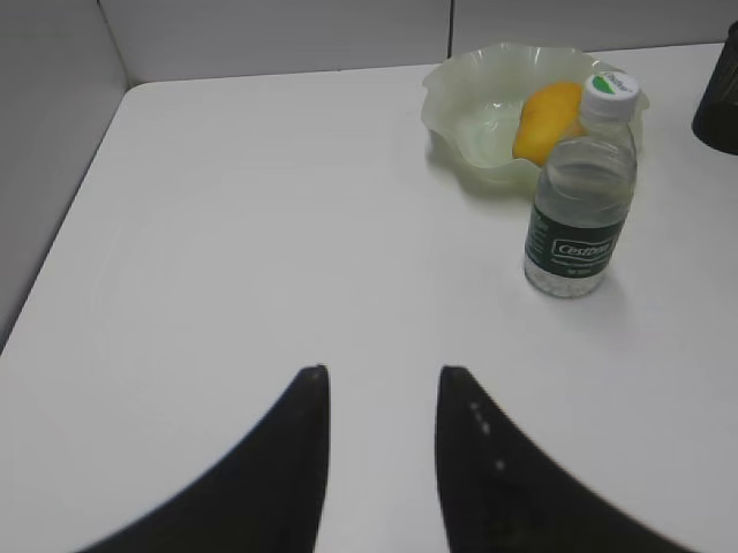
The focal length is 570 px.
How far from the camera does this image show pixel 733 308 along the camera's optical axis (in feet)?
1.386

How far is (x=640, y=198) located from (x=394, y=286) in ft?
0.789

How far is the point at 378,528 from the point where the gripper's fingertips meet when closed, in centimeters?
24.2

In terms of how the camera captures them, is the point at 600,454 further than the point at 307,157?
No

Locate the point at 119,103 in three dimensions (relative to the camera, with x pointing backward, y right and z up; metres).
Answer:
(-0.663, -0.290, 0.177)

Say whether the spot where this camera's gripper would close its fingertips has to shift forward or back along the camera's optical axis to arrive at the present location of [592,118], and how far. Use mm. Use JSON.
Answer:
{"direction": "forward", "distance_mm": 219}

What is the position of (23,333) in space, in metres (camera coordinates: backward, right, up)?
(-0.440, -0.265, -0.060)

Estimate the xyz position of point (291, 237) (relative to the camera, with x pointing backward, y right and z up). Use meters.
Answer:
(-0.497, -0.068, 0.016)

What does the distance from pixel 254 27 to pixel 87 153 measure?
233 millimetres

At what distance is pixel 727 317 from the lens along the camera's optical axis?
0.417 m

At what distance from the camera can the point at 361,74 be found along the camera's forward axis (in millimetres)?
687

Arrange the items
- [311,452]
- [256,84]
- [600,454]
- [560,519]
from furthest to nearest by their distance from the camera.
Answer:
[256,84] → [600,454] → [311,452] → [560,519]

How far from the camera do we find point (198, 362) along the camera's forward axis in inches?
16.27

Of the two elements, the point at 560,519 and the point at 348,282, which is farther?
the point at 348,282

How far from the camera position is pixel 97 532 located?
336 millimetres

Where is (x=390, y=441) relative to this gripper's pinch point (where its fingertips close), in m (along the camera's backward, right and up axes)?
(-0.244, 0.011, -0.084)

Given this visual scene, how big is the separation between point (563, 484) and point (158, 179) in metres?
0.552

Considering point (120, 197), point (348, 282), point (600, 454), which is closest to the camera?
point (600, 454)

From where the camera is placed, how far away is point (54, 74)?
53.0 cm

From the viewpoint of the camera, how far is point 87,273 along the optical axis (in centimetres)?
48.0

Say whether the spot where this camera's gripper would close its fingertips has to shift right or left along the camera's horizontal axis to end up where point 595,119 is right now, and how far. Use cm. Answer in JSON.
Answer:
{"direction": "right", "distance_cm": 13.1}

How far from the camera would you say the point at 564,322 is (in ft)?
1.382

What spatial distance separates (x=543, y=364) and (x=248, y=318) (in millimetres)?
221

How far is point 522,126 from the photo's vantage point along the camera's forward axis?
53.2 centimetres

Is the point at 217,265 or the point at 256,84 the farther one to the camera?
the point at 256,84

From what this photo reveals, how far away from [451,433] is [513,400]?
0.980 feet

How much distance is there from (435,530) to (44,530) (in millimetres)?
230
